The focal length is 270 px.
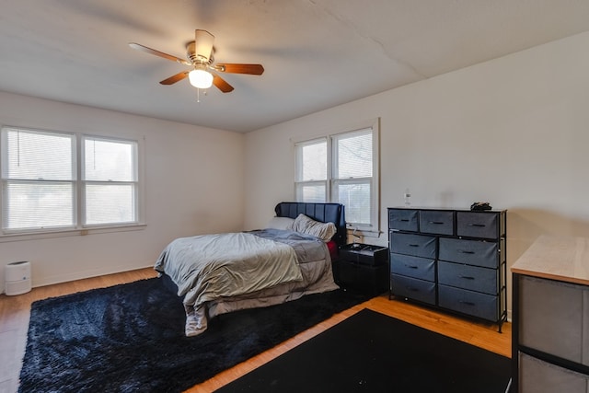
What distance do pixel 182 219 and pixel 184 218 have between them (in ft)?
0.13

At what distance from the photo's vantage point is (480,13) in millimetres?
2102

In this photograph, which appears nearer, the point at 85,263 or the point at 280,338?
the point at 280,338

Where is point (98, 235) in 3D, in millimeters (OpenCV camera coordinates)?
(-3108, 611, 4344)

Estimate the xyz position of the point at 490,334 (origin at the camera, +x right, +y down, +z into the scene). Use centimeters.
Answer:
(177, 124, 247)

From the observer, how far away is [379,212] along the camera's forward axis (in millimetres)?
3777

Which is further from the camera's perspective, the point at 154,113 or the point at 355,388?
the point at 154,113

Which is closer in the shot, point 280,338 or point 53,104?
point 280,338

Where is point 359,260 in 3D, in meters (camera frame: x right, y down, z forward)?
(0.82, 0.81, 3.47)

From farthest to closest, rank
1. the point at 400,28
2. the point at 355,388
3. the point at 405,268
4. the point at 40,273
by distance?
the point at 40,273 → the point at 405,268 → the point at 400,28 → the point at 355,388

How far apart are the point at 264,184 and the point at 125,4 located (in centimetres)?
393

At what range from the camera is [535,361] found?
3.44 feet

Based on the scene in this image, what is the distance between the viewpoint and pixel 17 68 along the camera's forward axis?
2.95 meters

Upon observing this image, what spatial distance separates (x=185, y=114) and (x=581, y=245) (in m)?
4.98

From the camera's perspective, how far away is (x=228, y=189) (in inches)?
235

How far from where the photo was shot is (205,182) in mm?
5586

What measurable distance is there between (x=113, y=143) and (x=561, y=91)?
5.80 metres

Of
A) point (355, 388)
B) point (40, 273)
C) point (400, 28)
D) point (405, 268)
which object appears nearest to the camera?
point (355, 388)

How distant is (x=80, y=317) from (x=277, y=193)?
3431 millimetres

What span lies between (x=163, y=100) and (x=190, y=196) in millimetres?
1959

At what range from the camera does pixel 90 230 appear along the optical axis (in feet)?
14.0

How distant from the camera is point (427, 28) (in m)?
2.30

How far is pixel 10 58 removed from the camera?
8.98 ft
